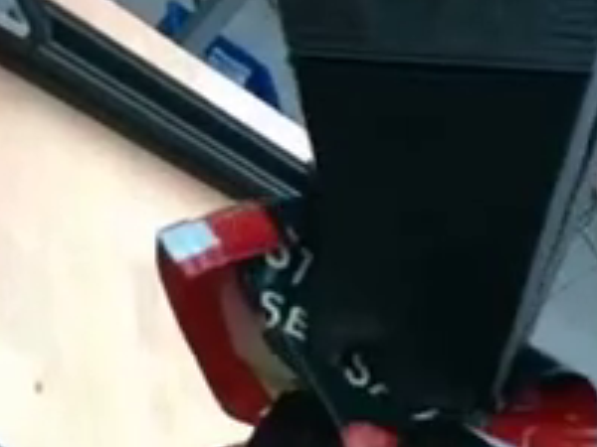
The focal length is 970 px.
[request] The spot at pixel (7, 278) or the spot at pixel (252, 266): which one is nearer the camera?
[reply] the spot at pixel (252, 266)
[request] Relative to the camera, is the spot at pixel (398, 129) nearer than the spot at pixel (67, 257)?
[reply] yep
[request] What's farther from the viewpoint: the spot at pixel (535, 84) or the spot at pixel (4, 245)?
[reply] the spot at pixel (4, 245)
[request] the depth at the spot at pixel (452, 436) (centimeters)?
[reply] approximately 8.9 centimeters
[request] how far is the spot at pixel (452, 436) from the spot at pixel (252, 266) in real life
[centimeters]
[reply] approximately 2.7 centimeters
